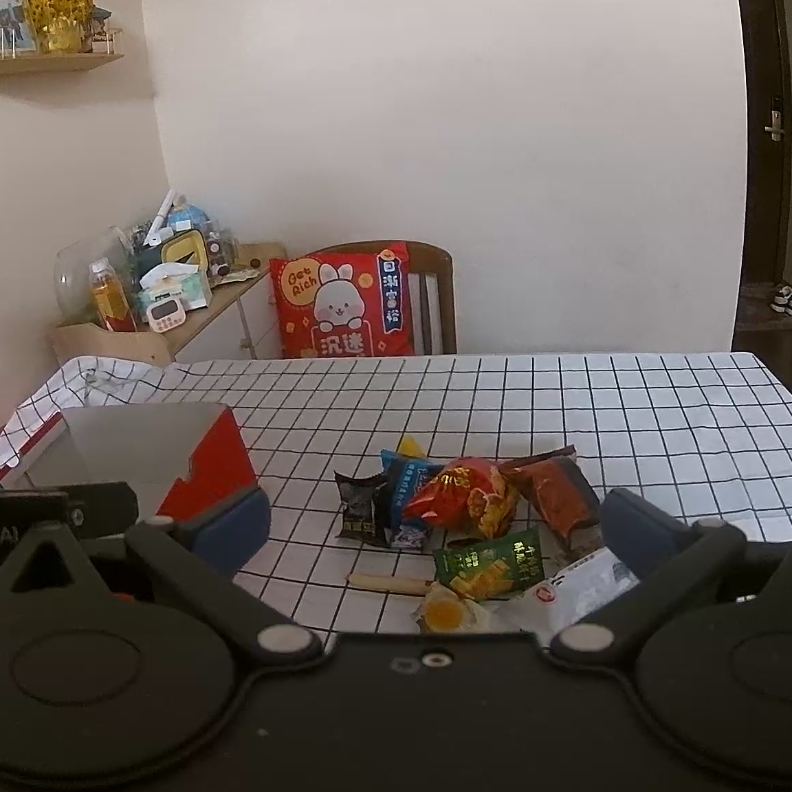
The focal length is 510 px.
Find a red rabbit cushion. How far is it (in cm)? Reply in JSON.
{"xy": [339, 302], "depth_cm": 124.8}
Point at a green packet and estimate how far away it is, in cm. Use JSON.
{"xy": [489, 569], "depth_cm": 38.4}
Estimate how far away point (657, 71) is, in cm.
102.2
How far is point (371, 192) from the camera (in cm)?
126.5
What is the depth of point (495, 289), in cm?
135.7
